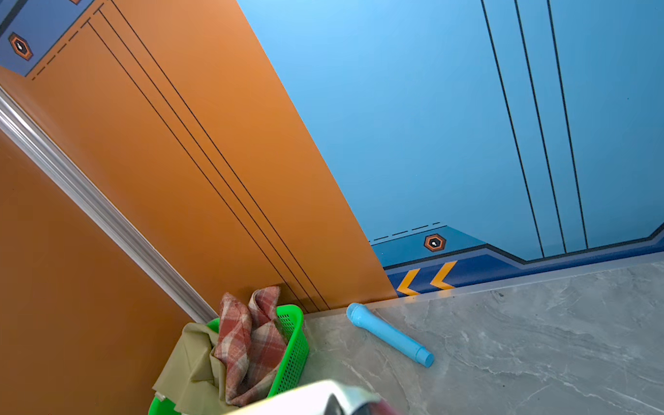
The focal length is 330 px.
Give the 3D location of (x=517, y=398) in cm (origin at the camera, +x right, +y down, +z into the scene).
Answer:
(28.3, 27.2, 46.9)

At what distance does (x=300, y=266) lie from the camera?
81.8 cm

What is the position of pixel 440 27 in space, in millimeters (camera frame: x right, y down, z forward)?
(156, -238, 468)

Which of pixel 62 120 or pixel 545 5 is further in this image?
pixel 62 120

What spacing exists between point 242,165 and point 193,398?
458 millimetres

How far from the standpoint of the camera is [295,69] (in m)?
0.557

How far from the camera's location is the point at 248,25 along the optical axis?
54.1 centimetres

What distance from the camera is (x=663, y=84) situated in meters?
0.428

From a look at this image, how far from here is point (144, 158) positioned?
0.758 meters

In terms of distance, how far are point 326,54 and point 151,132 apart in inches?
16.45

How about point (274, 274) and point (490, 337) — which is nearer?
point (490, 337)

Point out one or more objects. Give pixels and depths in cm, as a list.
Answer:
- light-blue tube (389, 334): 64.6 cm

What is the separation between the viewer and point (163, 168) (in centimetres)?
76.0

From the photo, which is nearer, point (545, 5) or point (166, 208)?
point (545, 5)

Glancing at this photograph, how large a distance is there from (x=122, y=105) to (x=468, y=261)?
0.772 m

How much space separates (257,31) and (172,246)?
606 mm

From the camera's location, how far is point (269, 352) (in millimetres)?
722

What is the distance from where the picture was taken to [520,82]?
18.72 inches
